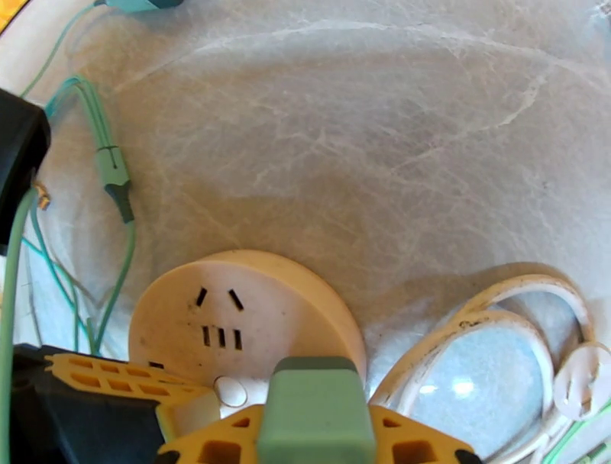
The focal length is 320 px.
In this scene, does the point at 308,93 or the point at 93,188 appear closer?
the point at 308,93

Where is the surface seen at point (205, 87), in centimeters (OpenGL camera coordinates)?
(-5.0, 7.3, -12.5)

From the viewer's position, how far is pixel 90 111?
123mm

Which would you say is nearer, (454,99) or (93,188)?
(454,99)

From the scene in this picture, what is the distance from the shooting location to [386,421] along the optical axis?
0.251 feet

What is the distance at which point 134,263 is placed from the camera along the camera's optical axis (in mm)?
142

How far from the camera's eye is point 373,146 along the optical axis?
0.388 feet

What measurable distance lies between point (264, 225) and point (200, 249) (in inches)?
1.26

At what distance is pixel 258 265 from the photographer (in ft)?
0.34

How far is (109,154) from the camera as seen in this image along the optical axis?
0.418 ft

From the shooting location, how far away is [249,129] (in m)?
0.12

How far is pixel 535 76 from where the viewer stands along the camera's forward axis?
0.331 feet

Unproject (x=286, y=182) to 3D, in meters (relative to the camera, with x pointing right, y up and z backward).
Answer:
(-0.011, 0.026, -0.125)

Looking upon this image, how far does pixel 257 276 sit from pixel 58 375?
74mm

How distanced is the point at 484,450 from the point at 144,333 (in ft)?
0.58

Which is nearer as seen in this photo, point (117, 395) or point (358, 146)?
point (117, 395)

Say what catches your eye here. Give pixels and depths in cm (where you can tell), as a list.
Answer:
- grey-green plug (315, 408): 6.7 cm
- coiled white cord (471, 321)

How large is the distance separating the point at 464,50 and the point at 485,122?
3.4 cm
